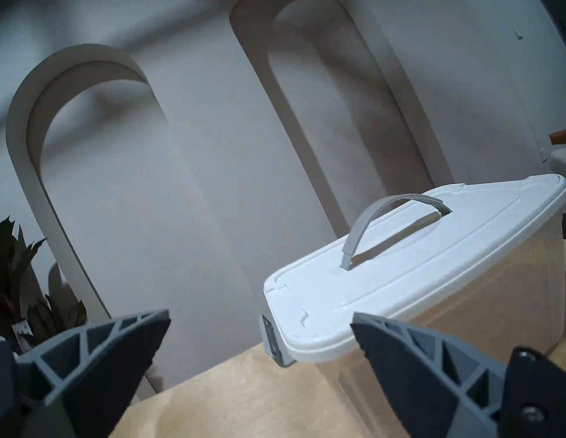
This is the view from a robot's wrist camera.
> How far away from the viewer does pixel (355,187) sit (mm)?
1684
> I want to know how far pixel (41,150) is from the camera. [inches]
52.3
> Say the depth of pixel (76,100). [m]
1.370
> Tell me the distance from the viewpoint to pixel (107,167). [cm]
140.1
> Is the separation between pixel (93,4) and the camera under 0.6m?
no
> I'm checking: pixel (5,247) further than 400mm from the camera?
yes
